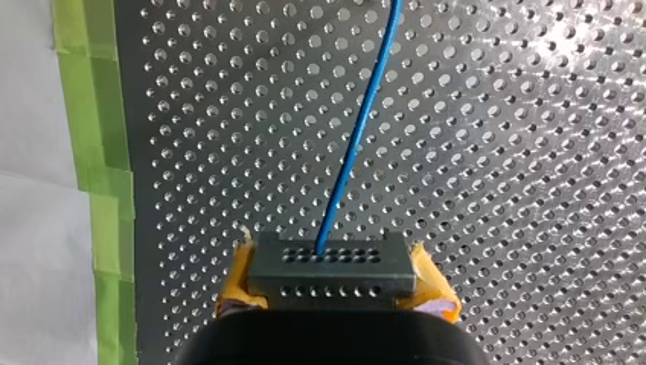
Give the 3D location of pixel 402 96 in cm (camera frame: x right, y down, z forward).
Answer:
(6.0, -7.6, 35.3)

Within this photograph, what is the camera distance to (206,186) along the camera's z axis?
397 mm

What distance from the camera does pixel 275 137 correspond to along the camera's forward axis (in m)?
0.375

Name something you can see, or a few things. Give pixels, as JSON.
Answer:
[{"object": "connector", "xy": [332, 266]}]

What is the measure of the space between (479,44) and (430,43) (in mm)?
35

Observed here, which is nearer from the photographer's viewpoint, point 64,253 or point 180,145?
point 180,145

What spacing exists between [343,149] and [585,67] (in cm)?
18.7

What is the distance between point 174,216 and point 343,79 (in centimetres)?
19.5

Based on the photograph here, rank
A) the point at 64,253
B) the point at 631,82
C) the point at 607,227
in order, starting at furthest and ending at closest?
the point at 64,253
the point at 607,227
the point at 631,82

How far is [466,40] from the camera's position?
33.6cm

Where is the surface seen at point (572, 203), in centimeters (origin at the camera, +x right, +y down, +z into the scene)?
(20.0, 0.6, 37.3)

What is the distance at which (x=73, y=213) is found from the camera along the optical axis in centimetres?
42.1

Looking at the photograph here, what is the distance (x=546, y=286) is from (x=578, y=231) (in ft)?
0.185

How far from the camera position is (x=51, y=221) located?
42.8 cm

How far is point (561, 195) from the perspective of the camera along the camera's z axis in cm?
37.1

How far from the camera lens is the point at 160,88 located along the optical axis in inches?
14.51

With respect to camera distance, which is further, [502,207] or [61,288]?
[61,288]

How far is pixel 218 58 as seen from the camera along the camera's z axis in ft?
1.165
